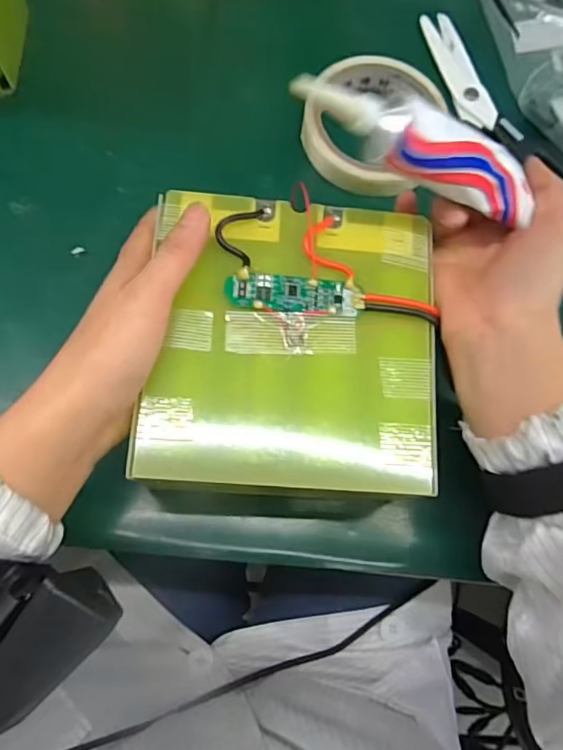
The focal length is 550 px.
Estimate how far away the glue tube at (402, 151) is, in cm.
24.3
